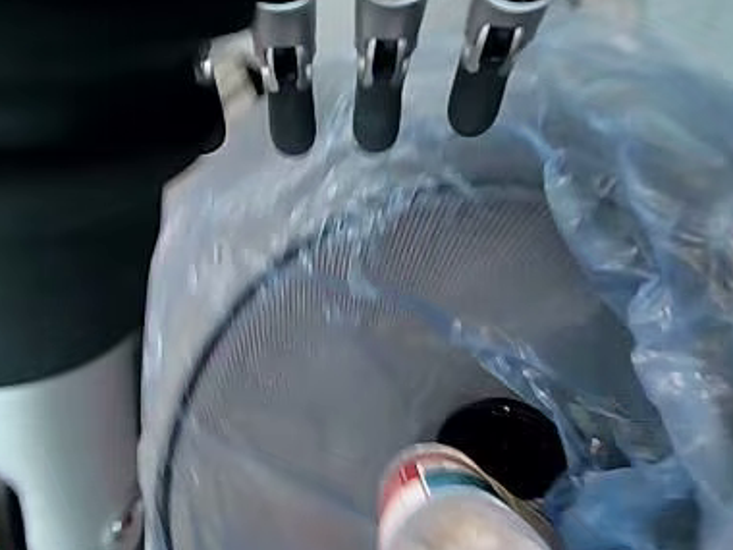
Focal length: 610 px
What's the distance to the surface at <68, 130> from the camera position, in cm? It's 4.6 cm away.
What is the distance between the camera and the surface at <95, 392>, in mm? About 68 mm from the camera.
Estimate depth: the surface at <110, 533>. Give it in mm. The camera is 92 mm from the surface at <110, 533>.
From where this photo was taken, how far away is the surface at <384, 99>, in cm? It's 18.4 cm away.
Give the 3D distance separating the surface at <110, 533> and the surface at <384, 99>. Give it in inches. ~5.5 in
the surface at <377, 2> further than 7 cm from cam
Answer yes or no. Yes
